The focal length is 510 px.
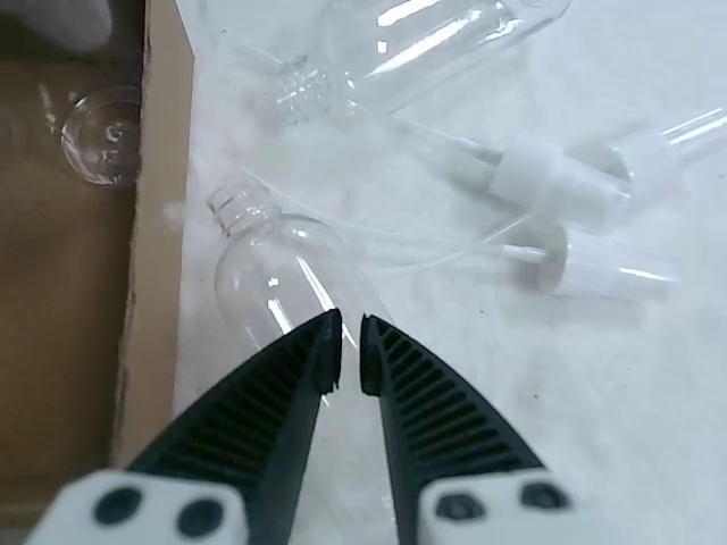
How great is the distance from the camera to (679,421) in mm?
184

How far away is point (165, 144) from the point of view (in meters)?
0.16

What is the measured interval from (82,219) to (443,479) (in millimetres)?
159

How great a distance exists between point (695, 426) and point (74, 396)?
0.21m

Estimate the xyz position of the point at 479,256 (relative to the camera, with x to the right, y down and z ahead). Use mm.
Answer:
(46, -5, 195)

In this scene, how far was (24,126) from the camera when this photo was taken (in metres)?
0.19

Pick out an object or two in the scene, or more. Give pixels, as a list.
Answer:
- clear uncapped bottle (268, 267)

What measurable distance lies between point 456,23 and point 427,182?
7.6cm

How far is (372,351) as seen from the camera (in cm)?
12.6

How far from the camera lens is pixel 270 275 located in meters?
0.19

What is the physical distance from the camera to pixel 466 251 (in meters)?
0.20

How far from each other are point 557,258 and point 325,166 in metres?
0.09

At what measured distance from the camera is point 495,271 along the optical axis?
7.64 inches

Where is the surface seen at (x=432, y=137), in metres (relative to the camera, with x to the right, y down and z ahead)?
(0.030, -0.053, 0.207)

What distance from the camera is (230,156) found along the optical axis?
198 mm
